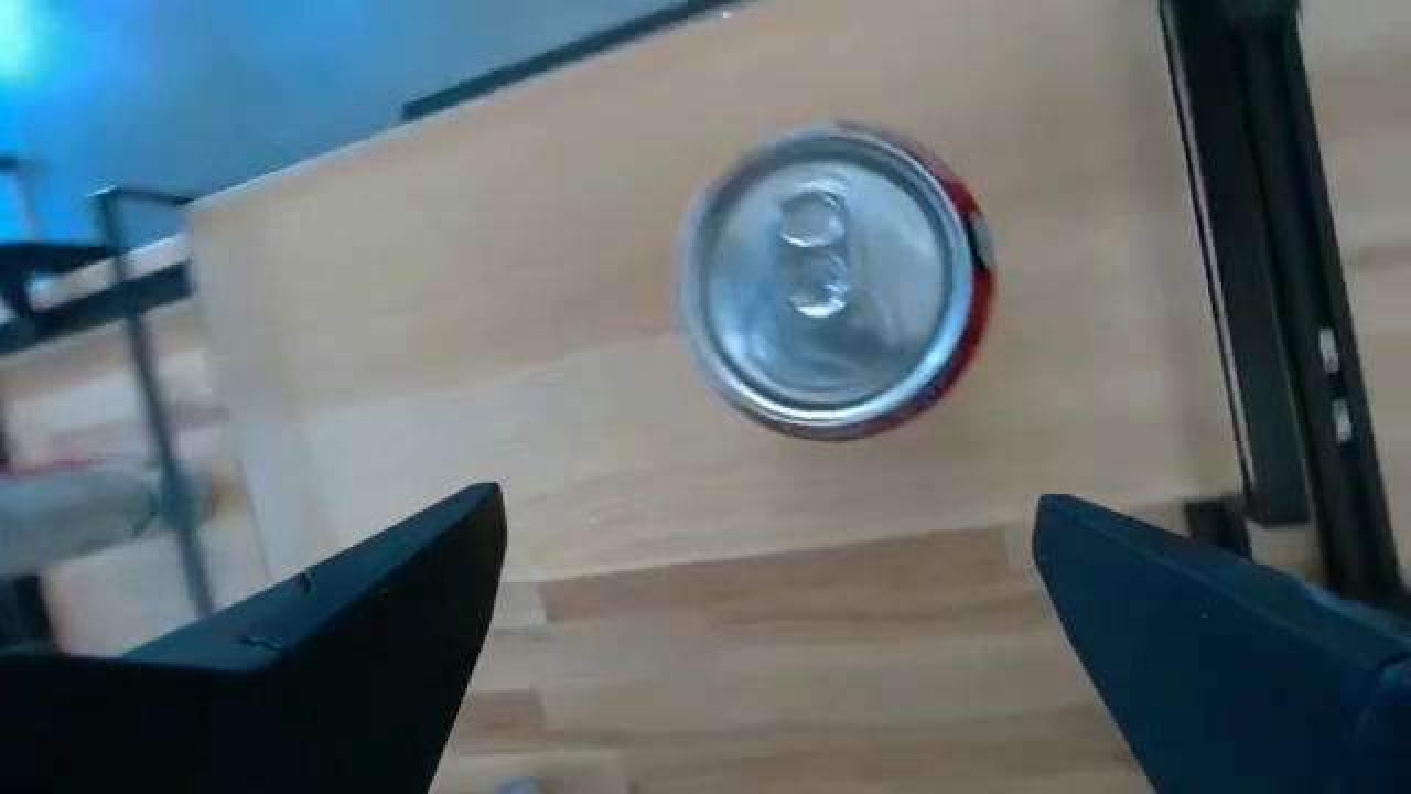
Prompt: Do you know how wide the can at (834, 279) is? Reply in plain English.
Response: The true width of the can at (834, 279) is 6 centimeters.

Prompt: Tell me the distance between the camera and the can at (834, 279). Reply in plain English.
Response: The can at (834, 279) lies at roughly 13 centimeters from the camera.

